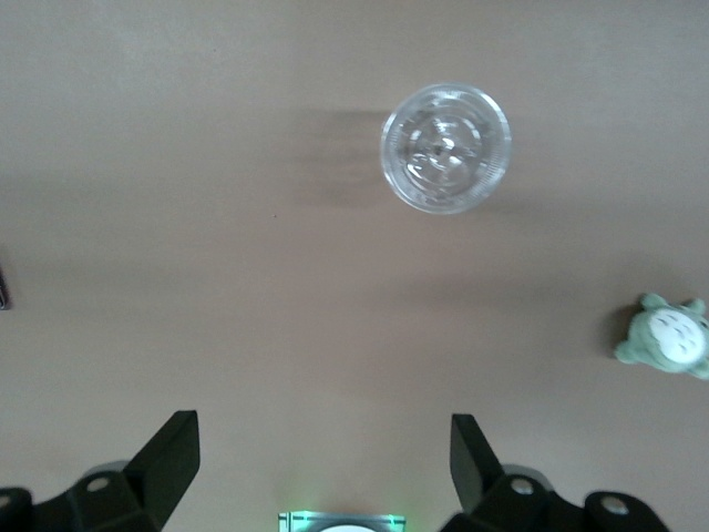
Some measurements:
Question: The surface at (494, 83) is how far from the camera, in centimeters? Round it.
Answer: 44

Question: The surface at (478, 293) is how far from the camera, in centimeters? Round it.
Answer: 53

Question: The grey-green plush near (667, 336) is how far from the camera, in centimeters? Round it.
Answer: 48

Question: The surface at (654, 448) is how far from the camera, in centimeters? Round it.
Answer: 61

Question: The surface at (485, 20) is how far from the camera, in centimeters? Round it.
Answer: 42

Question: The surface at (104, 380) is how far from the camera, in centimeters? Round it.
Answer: 57

